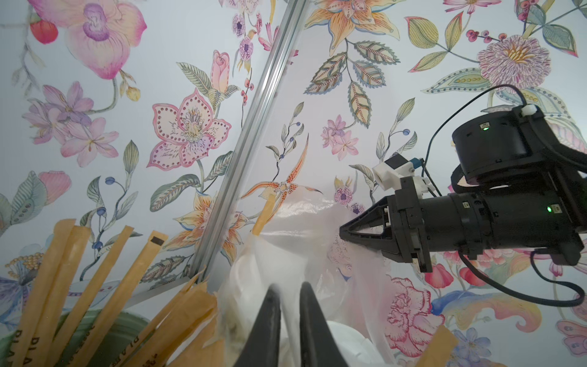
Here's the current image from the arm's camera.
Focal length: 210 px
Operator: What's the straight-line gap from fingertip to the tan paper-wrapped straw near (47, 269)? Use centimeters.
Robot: approx 16.3 cm
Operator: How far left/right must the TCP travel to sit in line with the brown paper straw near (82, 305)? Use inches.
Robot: Estimate: 5.8 in to the left.
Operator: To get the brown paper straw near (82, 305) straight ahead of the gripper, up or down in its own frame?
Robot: In the tool frame, the vertical direction toward the brown paper straw near (82, 305) is down.
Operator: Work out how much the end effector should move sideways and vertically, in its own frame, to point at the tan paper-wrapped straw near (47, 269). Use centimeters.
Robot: Move 15.8 cm to the left and 2.2 cm down.
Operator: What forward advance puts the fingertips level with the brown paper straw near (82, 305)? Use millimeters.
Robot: 31 mm along the approach axis.
